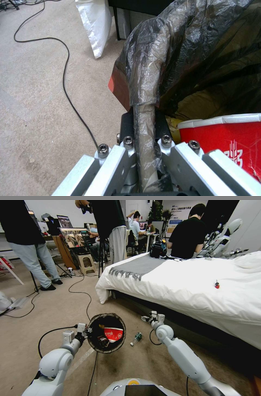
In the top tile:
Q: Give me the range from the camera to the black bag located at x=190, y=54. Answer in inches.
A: 6.0 inches.
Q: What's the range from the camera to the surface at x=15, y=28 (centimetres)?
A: 120.4 centimetres.
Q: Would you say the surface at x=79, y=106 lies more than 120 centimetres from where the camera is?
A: No.
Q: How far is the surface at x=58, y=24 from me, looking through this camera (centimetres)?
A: 118.6 centimetres.
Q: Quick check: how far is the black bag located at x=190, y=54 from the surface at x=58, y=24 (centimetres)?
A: 133.3 centimetres.
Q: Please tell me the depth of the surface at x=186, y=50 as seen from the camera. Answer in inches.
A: 6.0 inches.
